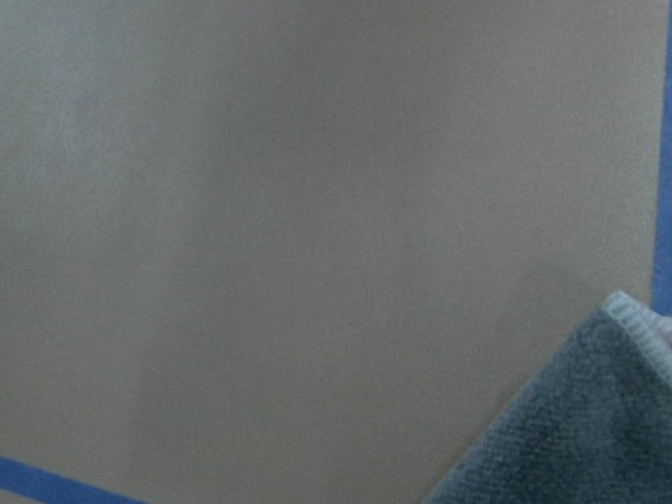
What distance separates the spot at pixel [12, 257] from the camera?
22.1 centimeters
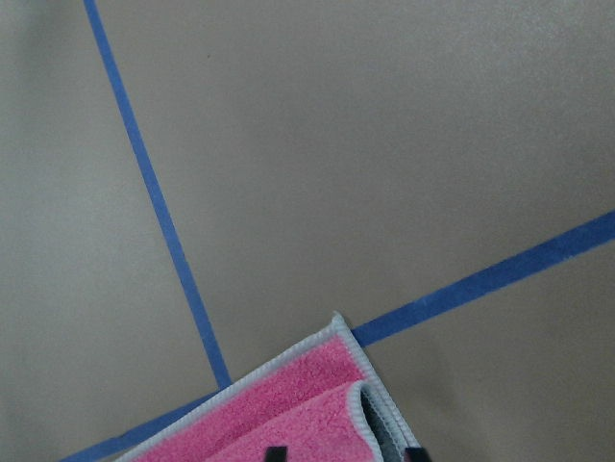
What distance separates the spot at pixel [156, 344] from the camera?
27.9 centimeters
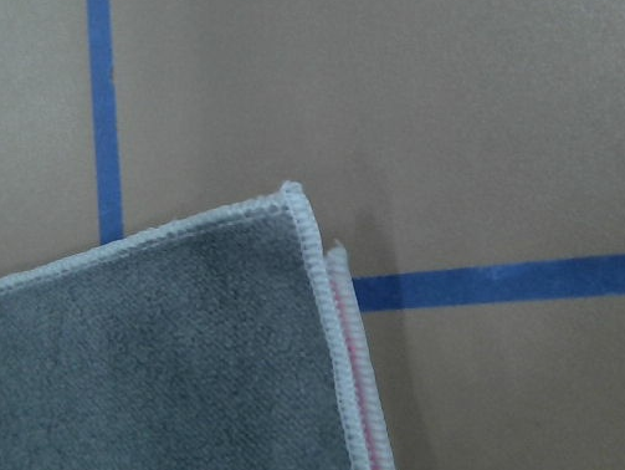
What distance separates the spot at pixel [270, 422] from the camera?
16.9 centimeters
